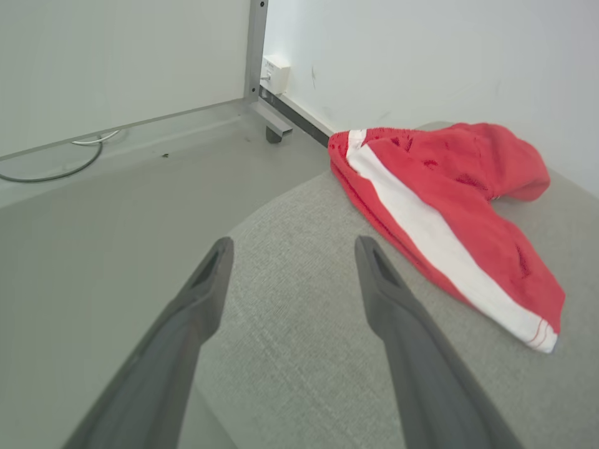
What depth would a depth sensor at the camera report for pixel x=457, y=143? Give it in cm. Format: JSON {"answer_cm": 30.3}
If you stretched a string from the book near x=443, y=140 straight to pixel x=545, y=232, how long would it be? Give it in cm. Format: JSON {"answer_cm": null}
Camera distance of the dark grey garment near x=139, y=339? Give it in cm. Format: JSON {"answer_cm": null}
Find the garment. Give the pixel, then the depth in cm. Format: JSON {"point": [447, 205], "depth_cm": 26.4}
